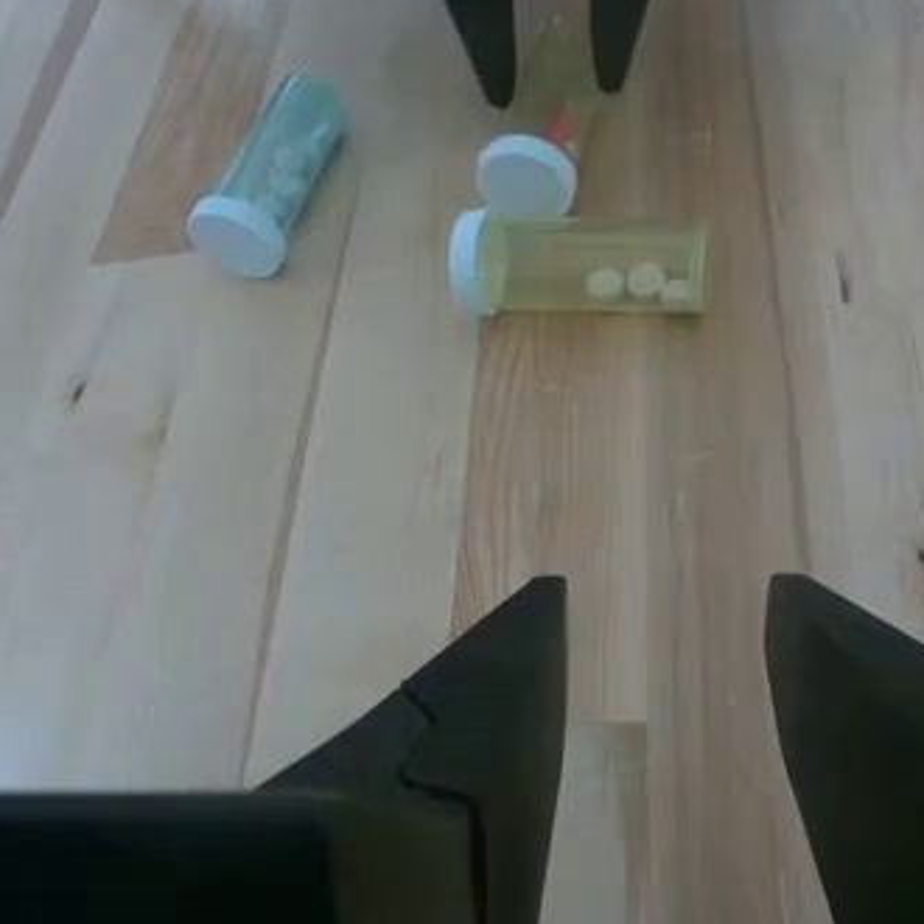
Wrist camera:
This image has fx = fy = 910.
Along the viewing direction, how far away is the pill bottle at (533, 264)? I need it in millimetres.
Approximately 233 mm.
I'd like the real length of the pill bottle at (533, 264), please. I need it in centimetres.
6.4 cm end to end.
